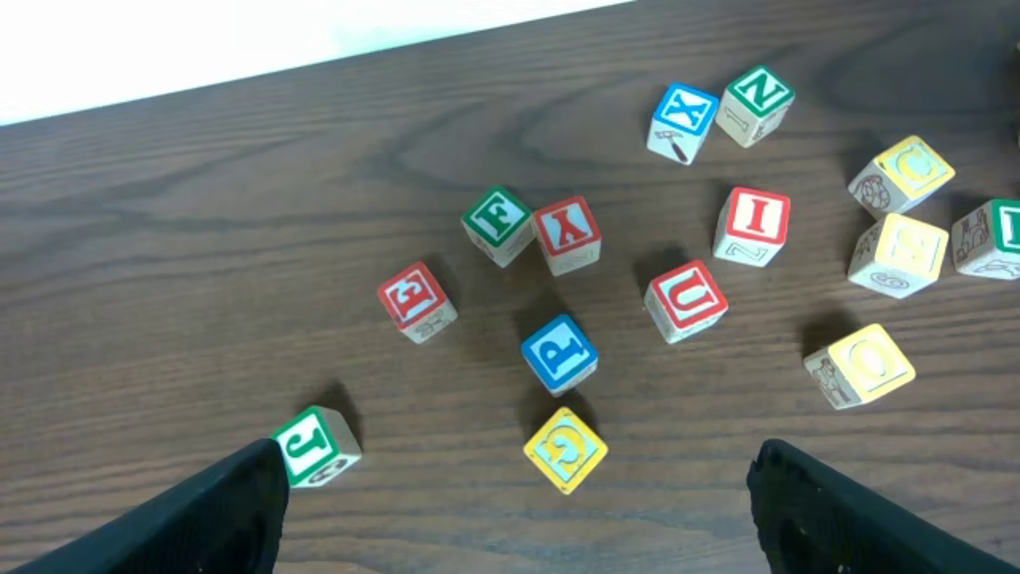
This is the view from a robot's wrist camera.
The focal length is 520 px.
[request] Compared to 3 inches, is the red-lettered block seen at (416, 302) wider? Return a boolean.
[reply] false
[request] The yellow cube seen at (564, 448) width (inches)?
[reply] 1.2 inches
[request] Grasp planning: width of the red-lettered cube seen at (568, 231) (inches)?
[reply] 1.3 inches
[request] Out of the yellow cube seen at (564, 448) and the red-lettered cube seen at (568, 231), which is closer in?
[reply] the yellow cube
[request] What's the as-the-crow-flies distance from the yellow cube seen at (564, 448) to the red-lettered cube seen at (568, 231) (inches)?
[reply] 4.5 inches
